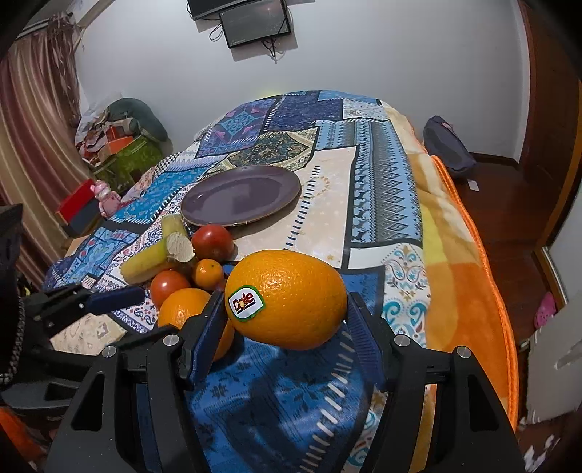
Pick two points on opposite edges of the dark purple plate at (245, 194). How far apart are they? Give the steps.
Real size ≈ 19.1 cm
Edge pixels: (180, 211), (299, 180)
Apparent size = √((299 − 180)² + (211 − 180)²) = 123 px
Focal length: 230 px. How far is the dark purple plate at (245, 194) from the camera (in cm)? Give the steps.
Distance = focal length × real size ÷ apparent size = 230 × 19.1 ÷ 123 = 35.7 cm
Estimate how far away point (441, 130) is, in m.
1.057
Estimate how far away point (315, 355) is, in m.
0.157
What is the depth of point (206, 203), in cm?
35.4
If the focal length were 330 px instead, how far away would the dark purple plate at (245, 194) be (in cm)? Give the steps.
Distance = focal length × real size ÷ apparent size = 330 × 19.1 ÷ 123 = 51.2 cm
